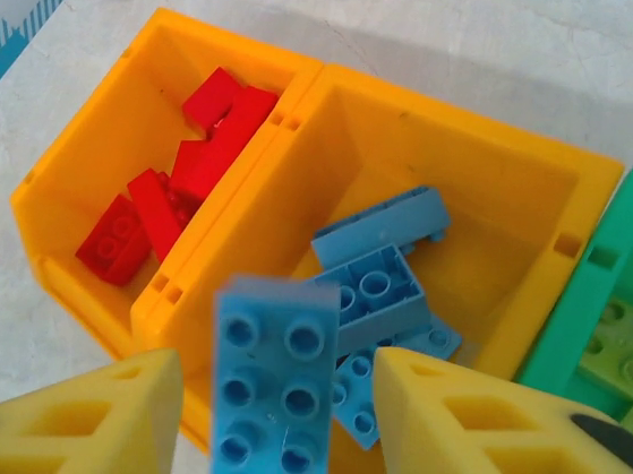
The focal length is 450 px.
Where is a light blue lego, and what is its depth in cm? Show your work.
Position in the image: (277, 326)
Edges: (215, 375), (331, 382)
Apparent size = sqrt((331 - 215)^2 + (382 - 375)^2) = 116 px
Actual size ≈ 3.1 cm
Distance from the camera = focal length * actual size / apparent size = 450 * 3.1 / 116 = 12.0 cm
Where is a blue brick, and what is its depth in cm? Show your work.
Position in the image: (383, 303)
Edges: (356, 259), (386, 337)
Apparent size = sqrt((386 - 356)^2 + (337 - 259)^2) = 84 px
Actual size ≈ 3.6 cm
Distance from the camera = focal length * actual size / apparent size = 450 * 3.6 / 84 = 19.3 cm
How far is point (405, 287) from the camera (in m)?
0.19
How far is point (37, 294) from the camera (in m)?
0.31
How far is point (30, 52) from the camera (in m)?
0.44
